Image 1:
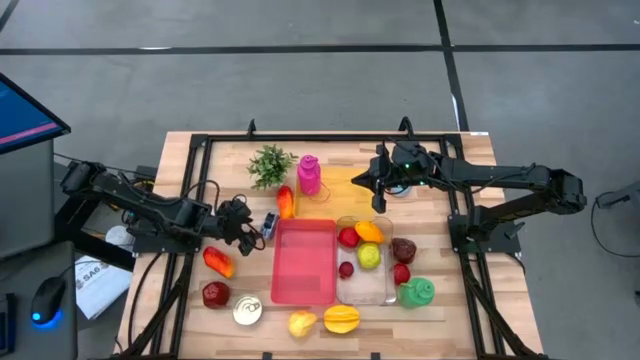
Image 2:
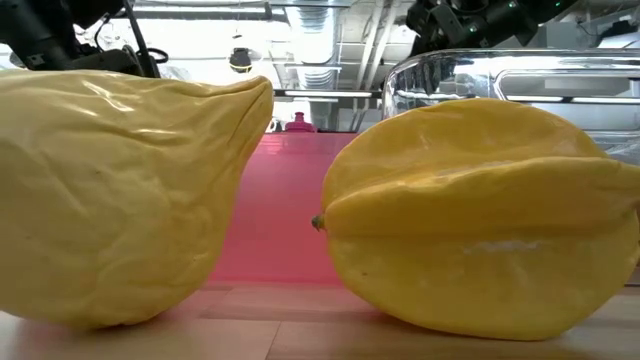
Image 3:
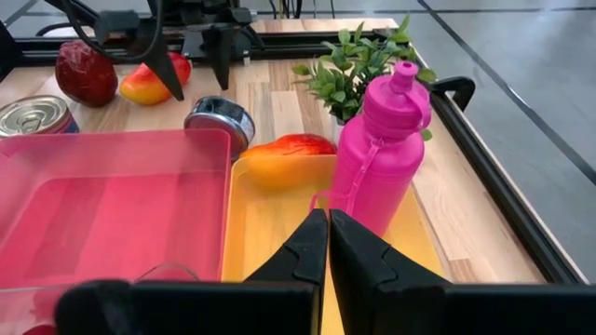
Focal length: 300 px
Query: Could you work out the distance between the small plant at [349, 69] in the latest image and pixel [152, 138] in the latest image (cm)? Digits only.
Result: 24.7
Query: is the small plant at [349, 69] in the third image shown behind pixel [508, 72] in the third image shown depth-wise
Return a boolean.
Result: false
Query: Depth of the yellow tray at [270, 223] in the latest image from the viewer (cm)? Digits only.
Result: 35.4
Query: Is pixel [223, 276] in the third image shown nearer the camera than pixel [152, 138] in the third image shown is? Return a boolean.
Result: true
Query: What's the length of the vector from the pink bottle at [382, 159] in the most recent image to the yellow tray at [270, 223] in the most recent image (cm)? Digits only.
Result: 16.5
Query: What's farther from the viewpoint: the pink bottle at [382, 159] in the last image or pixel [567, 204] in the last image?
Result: pixel [567, 204] in the last image
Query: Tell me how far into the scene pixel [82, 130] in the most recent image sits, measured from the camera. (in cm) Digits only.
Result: 44.2
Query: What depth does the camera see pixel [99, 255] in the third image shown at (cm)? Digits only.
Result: 31.9
